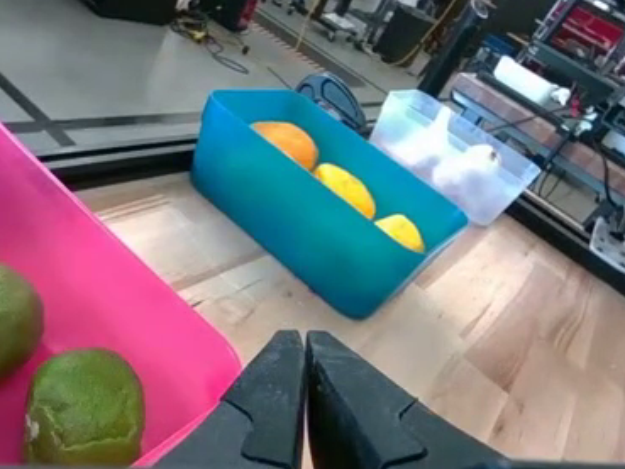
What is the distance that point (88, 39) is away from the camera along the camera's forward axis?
2.918 meters

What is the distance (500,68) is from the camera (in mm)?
1827

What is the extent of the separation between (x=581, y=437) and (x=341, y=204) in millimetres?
232

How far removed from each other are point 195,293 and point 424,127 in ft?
1.358

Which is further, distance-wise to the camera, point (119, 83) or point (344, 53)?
point (344, 53)

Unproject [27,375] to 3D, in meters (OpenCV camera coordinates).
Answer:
(-0.116, 0.057, 0.210)

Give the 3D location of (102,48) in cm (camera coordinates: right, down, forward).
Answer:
(-113.5, -100.3, 290.0)

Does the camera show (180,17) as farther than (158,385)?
Yes

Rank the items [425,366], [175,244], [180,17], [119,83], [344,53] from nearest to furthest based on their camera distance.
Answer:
1. [175,244]
2. [425,366]
3. [119,83]
4. [180,17]
5. [344,53]

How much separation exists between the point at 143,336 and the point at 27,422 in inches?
1.98

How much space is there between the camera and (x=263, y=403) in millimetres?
71

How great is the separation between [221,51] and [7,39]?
159.4cm

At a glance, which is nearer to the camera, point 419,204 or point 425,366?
point 425,366

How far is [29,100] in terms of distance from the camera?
212.9 centimetres

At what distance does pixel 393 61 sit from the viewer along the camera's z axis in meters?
5.927

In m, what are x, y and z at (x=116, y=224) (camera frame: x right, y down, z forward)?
(-0.118, -0.006, 0.319)

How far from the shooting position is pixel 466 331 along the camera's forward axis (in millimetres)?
424

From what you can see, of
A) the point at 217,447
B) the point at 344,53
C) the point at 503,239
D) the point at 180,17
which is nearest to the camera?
the point at 217,447

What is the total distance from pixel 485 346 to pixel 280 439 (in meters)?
0.386

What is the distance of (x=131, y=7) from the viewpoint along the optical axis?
11.190 feet

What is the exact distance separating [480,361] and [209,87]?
9.940 ft

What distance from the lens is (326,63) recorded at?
4.771m

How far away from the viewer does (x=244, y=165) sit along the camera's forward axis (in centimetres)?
36.5
